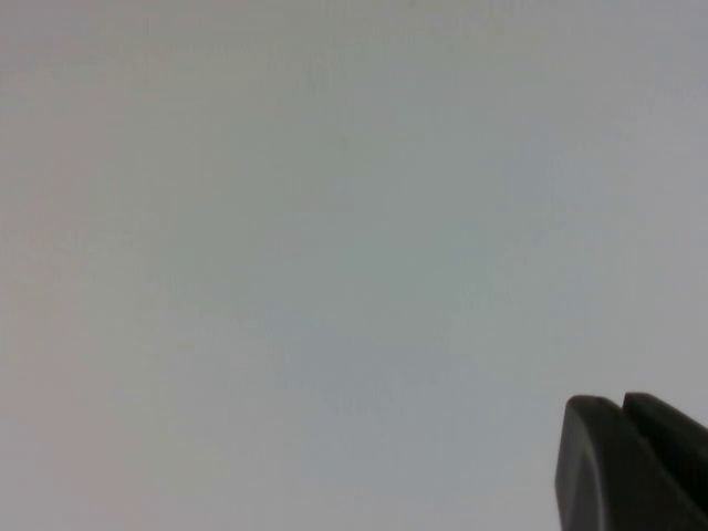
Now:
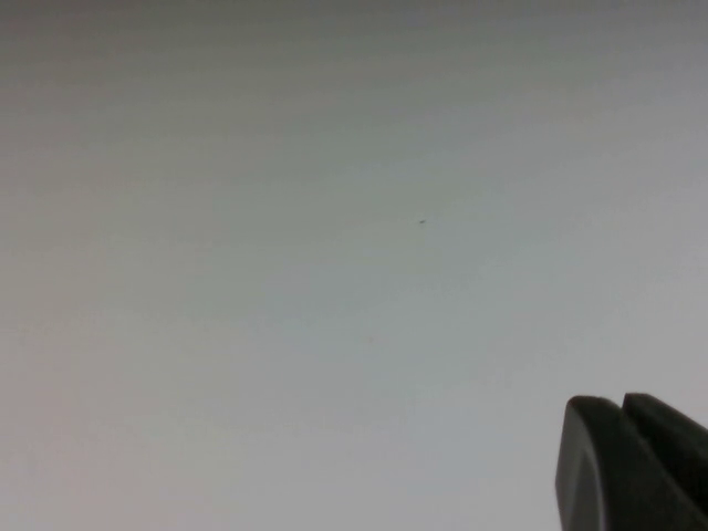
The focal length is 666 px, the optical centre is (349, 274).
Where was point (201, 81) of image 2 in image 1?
out of view
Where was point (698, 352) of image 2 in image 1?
out of view
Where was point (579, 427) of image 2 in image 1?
on the gripper
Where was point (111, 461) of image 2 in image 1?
out of view
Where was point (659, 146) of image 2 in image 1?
out of view
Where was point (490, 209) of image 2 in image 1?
out of view
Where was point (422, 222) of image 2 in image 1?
out of view
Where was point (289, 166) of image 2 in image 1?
out of view
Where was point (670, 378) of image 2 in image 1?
out of view
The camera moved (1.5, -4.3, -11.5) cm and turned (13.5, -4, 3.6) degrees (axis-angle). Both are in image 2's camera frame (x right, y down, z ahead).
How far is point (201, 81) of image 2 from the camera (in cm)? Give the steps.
Match in image 1: out of view, so can't triangulate
Depth by eye ≈ 50.2 cm
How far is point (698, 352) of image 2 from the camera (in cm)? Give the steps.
Match in image 1: out of view, so can't triangulate
Depth by eye ≈ 44.0 cm
